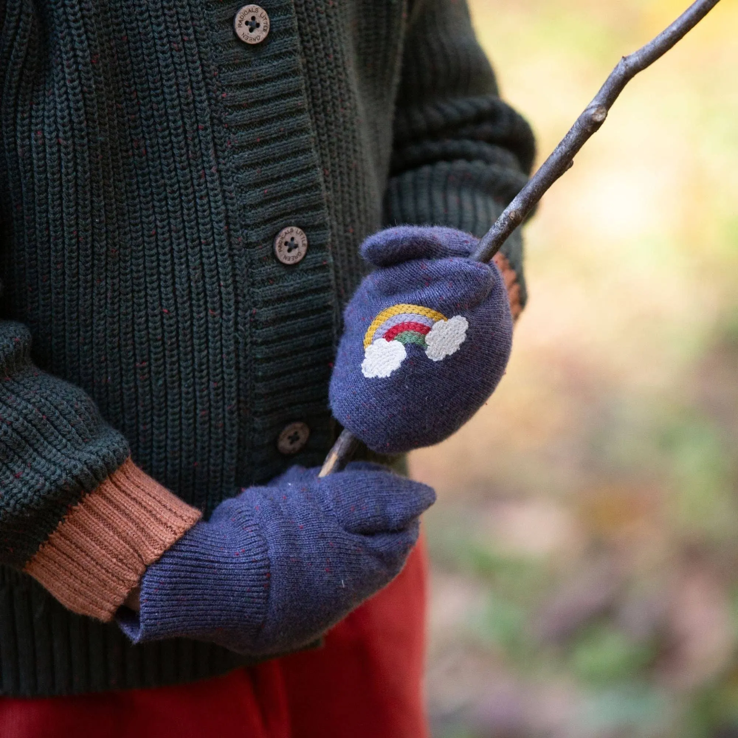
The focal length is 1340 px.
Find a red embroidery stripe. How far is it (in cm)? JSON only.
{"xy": [404, 327], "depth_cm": 57.9}
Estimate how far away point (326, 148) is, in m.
0.651
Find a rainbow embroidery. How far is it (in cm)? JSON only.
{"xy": [407, 333], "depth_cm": 57.8}
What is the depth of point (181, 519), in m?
0.599
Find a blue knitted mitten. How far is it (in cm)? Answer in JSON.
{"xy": [282, 560], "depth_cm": 59.2}
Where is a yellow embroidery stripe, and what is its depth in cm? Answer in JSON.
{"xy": [398, 312], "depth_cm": 58.2}
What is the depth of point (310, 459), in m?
0.675
